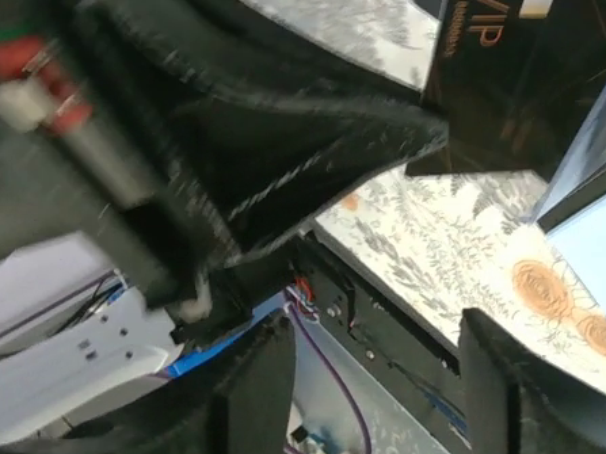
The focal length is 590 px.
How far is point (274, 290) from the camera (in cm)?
56.3
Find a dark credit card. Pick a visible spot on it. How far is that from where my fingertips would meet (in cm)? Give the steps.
Where the fingertips would meet: at (376, 314), depth ~ 14.9 cm
Dark credit card: at (540, 26), depth ~ 16.7 cm
Ahead = object depth - fingertip depth = 16.7 - 14.9 = 1.8 cm
Right of the fingertips ~ 4.7 cm
Down from the fingertips ~ -8.0 cm
Straight-line distance = sqrt(ahead**2 + right**2 + down**2) = sqrt(1.8**2 + 4.7**2 + (-8.0)**2) = 9.5 cm
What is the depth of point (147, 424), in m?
0.076
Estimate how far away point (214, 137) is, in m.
0.155
